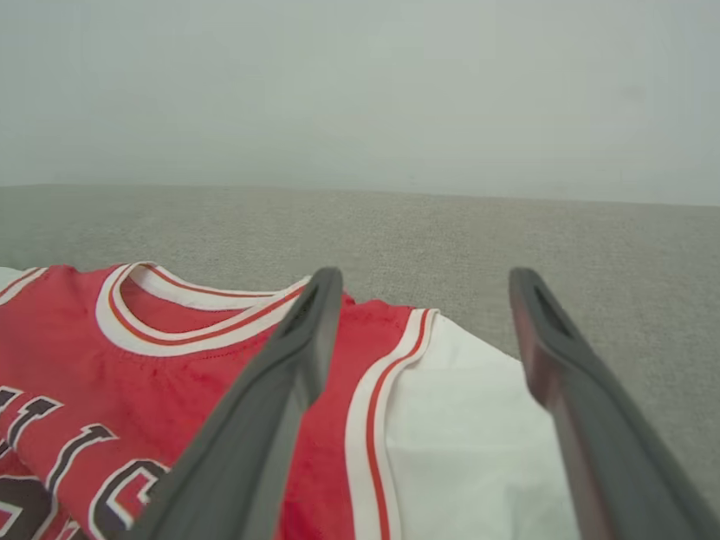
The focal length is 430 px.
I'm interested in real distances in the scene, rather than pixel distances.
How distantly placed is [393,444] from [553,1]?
0.47 meters

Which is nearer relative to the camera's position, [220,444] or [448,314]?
[220,444]

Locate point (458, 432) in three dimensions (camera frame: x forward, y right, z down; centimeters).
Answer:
(19.0, 4.5, 7.4)

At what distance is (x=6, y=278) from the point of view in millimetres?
358

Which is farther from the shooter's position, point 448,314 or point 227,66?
point 227,66

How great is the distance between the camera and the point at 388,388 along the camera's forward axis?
210 mm

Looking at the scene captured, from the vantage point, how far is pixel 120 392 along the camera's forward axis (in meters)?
0.24

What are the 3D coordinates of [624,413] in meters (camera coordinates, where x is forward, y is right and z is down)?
(0.064, 0.043, 0.024)

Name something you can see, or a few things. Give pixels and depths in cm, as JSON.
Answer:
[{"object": "pale wall", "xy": [424, 61], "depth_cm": 49.6}]

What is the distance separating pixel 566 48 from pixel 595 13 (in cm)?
4.4

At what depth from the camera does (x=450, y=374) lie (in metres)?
0.21

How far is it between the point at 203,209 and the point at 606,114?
46.4 cm

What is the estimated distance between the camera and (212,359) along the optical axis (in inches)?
9.66

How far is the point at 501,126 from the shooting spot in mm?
510

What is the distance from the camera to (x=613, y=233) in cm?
31.7

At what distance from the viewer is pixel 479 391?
0.20 meters

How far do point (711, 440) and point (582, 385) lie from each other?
0.17 m

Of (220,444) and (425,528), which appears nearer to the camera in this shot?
(220,444)
